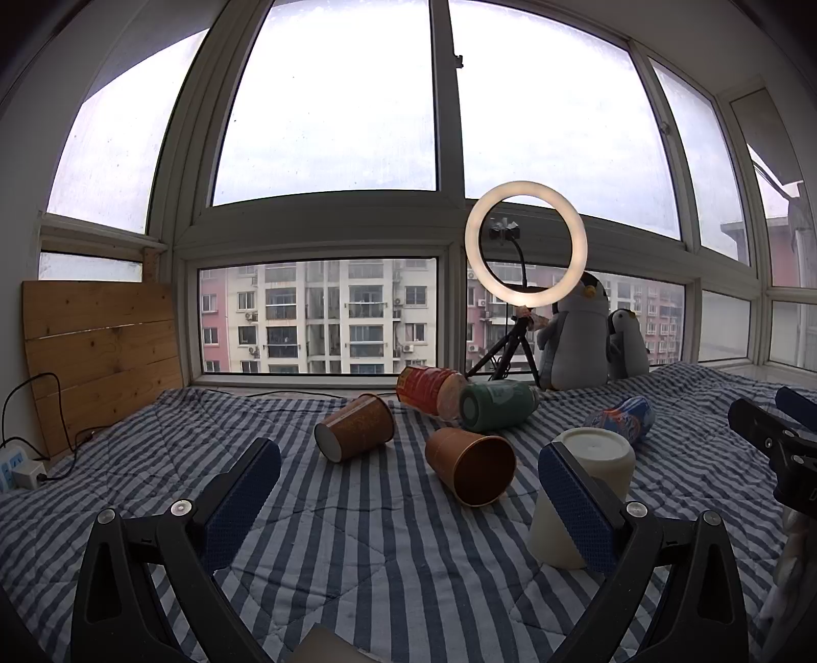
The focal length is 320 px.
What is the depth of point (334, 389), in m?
0.72
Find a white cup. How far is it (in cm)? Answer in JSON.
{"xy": [602, 452], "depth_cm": 17.9}
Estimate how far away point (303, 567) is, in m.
0.18
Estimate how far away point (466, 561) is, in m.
0.20
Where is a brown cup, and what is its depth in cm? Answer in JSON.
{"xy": [361, 424], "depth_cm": 37.3}
